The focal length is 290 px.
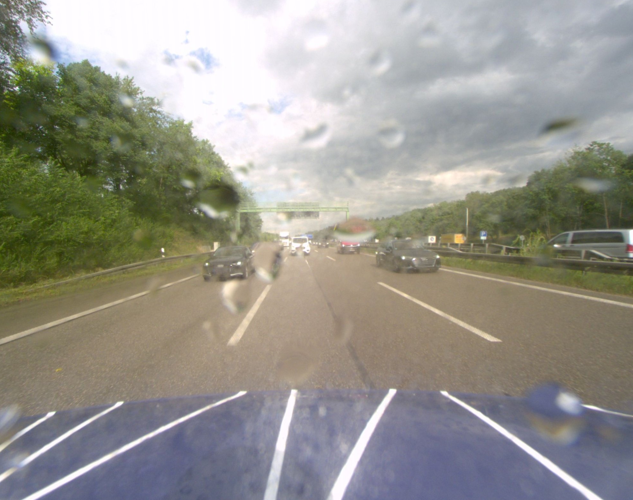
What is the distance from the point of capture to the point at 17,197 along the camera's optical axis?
12.1 metres

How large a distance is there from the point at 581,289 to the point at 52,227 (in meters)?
21.3

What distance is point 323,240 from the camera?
5911cm

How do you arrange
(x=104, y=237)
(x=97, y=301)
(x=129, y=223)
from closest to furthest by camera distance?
(x=97, y=301)
(x=104, y=237)
(x=129, y=223)

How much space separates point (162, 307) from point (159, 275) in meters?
10.1

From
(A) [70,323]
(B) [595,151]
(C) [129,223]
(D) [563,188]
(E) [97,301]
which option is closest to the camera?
(A) [70,323]

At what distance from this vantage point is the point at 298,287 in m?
10.3

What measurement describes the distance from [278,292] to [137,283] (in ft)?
24.3

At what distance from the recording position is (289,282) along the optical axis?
38.0 feet

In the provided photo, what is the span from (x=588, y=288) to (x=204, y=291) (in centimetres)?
1113

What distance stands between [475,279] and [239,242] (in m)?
46.5

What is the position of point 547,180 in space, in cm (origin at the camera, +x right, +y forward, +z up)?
(4842, 6580, 1483)

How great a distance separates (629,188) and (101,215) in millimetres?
75053

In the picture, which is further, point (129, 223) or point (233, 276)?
point (129, 223)

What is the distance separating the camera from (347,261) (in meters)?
21.8

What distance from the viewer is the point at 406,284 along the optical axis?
1054 cm

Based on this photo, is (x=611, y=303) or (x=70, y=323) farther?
(x=611, y=303)

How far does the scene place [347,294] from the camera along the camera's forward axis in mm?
8860

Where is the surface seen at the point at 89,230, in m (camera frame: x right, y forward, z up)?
(-12.10, 14.42, 1.01)

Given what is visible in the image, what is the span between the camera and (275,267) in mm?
18338

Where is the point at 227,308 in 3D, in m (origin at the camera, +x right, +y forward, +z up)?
(-2.34, 7.30, -1.48)

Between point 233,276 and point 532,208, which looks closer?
point 233,276

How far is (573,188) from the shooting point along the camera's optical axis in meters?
45.7
